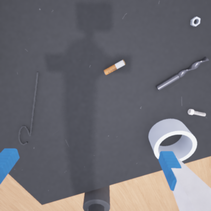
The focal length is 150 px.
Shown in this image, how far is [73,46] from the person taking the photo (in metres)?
0.28

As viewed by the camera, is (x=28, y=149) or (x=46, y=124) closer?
(x=46, y=124)

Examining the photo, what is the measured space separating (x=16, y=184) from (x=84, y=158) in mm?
1389

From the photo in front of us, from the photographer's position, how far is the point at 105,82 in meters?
0.31

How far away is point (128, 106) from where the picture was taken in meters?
0.34

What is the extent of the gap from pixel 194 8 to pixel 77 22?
20.3cm

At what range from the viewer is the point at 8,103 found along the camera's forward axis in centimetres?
33.4

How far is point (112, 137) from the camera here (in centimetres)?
37.7

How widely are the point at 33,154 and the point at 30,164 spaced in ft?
0.15

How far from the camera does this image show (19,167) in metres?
0.42

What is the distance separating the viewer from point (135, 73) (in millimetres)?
303

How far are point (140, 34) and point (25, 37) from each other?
8.34 inches

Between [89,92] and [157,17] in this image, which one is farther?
[89,92]

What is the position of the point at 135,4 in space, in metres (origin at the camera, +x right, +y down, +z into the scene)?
(0.050, -0.171, 0.250)

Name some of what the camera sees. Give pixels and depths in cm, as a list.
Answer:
- bolt [196,112]: 33.4 cm
- battery [114,67]: 28.7 cm
- nut [197,22]: 25.9 cm

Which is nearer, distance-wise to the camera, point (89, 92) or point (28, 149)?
point (89, 92)

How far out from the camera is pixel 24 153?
400mm

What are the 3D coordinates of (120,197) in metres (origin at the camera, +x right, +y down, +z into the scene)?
(0.146, 0.934, 1.492)
